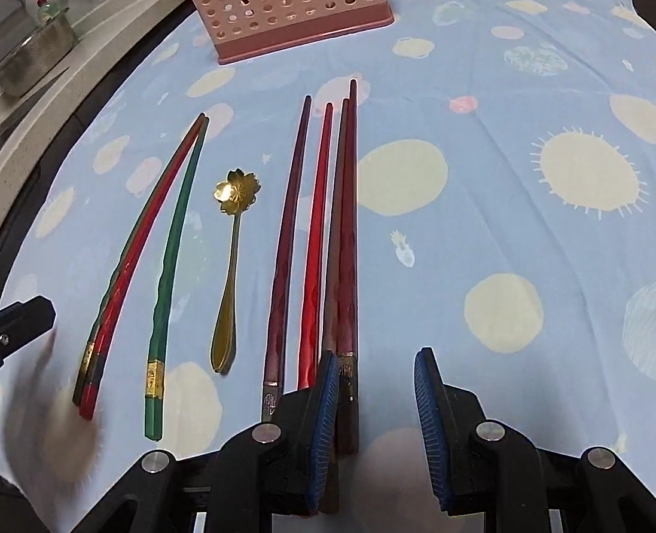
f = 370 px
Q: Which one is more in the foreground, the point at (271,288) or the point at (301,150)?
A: point at (271,288)
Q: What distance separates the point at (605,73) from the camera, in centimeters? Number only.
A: 19.6
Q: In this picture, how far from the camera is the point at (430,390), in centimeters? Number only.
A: 9.5
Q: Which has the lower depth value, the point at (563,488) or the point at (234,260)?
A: point at (563,488)
